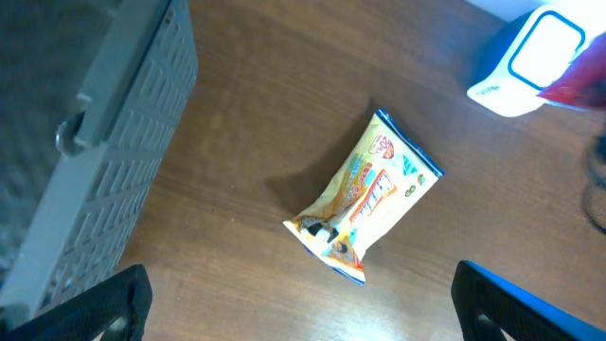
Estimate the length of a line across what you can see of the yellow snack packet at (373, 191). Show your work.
Real span ≈ 20.5 cm
Edge pixels: (318, 258), (413, 144)
Span in the image = sqrt((413 - 318)^2 + (258 - 144)^2) = 148 px
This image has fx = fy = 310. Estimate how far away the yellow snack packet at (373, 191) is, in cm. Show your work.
Depth = focal length * real span / span in the image = 310 * 20.5 / 148 = 42.9 cm
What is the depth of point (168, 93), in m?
0.274
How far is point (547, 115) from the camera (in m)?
0.492
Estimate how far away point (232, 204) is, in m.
0.420
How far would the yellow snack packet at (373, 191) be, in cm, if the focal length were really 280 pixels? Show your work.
Depth = focal length * real span / span in the image = 280 * 20.5 / 148 = 38.8 cm
